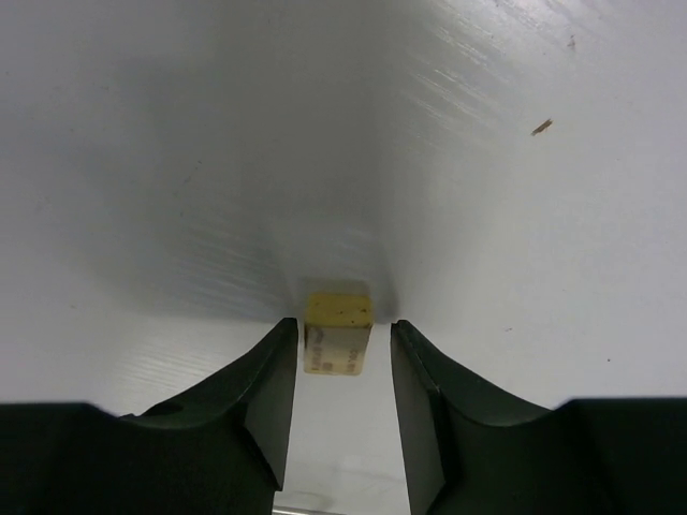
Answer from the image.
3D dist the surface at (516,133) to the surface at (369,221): 0.044 meters.
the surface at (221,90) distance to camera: 0.092 meters.
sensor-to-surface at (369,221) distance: 0.120 meters.
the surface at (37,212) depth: 0.116 meters.
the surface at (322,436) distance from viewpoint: 0.230 meters.
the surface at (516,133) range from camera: 0.101 meters.
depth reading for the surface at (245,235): 0.123 meters.
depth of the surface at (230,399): 0.076 meters.
